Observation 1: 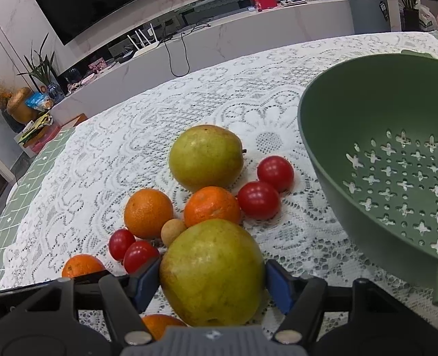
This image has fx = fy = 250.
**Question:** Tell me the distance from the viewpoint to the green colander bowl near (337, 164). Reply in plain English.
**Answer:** That's 7.4 inches.

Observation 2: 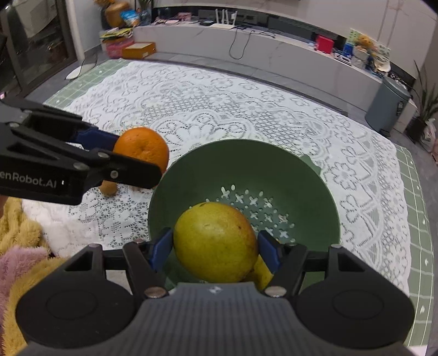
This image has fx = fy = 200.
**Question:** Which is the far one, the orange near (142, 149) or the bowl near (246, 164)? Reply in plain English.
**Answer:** The bowl sits farther back.

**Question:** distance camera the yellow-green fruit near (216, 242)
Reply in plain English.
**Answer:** Maybe 4.7 inches.

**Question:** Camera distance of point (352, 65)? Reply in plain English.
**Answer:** Approximately 45.1 inches.

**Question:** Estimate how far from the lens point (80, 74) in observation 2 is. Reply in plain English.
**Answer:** Close to 43.1 inches.

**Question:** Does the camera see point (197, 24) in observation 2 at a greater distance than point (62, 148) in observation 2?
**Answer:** Yes.

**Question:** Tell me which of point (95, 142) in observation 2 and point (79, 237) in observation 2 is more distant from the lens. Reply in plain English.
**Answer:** I think point (79, 237) in observation 2.

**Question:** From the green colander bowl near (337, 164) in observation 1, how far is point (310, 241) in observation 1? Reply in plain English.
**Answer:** Best guess: 2.5 inches.

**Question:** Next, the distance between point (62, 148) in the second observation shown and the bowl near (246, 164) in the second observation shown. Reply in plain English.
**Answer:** They're about 8.8 inches apart.

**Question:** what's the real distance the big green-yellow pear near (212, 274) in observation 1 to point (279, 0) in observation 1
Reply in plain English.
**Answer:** Just about 74.7 inches.

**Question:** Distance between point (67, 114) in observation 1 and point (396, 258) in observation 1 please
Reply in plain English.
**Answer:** Around 90.4 inches, point to point.

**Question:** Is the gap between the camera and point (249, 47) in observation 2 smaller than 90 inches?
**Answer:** Yes.

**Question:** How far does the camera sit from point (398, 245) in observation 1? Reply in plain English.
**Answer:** It's about 3.1 inches away.

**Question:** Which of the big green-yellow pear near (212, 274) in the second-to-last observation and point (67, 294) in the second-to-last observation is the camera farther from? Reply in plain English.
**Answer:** The big green-yellow pear near (212, 274) in the second-to-last observation, I'd say.

